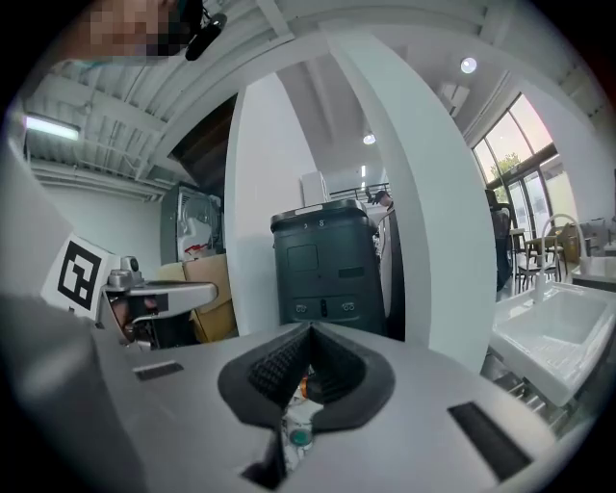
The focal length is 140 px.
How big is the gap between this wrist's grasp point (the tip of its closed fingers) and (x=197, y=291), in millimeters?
132

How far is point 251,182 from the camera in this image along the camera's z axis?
893 millimetres

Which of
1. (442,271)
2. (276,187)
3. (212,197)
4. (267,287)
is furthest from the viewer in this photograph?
(212,197)

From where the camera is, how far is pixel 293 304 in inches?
27.82

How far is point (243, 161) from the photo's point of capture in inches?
32.50

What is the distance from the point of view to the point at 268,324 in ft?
2.80

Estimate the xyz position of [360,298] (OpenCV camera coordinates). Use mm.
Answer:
(230, 231, 619)

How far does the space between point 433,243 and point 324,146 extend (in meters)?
5.82

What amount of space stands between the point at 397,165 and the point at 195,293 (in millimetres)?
543

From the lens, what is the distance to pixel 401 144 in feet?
0.94

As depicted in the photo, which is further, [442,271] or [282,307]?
[282,307]

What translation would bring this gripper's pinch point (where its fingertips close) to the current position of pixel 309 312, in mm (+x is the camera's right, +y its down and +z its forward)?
(5, 262, 568)

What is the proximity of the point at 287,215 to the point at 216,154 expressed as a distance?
180.8cm

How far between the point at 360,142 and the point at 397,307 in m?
5.87

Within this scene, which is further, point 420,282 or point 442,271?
point 420,282

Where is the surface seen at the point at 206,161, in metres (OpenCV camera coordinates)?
(-1.447, -1.218, 1.592)

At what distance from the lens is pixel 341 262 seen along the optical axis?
0.64 m

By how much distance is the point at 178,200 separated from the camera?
1.09m

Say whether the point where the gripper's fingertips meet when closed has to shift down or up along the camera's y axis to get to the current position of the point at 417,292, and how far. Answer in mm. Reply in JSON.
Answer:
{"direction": "down", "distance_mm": 76}

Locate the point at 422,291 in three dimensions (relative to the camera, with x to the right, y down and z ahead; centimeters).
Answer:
(29.9, 11.5, 32.2)

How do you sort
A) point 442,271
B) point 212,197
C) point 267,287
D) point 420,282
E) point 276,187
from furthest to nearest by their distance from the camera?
point 212,197, point 276,187, point 267,287, point 420,282, point 442,271

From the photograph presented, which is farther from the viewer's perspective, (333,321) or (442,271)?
(333,321)

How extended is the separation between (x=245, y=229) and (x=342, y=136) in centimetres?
549.8

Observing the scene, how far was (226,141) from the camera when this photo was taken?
140.5cm

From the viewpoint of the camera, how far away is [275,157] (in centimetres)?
126.6

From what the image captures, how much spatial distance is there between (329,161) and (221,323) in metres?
6.21

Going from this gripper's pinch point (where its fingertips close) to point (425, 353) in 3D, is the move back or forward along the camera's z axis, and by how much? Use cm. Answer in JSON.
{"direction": "back", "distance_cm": 5.7}
